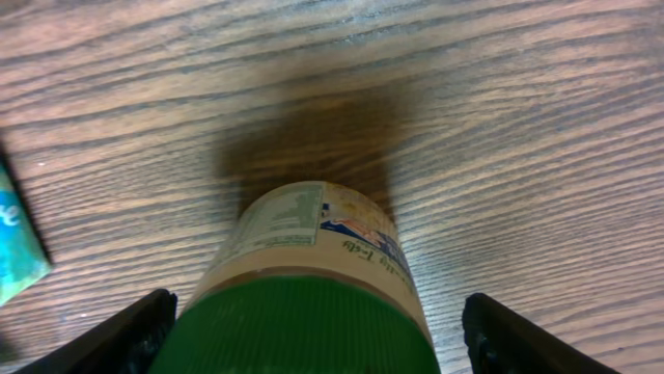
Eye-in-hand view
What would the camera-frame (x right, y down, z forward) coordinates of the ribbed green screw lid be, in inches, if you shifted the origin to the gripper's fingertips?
-0.2, -0.4, -1.3
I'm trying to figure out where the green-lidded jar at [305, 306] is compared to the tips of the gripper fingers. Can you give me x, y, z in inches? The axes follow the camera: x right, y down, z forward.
-0.2, -0.4, -1.1
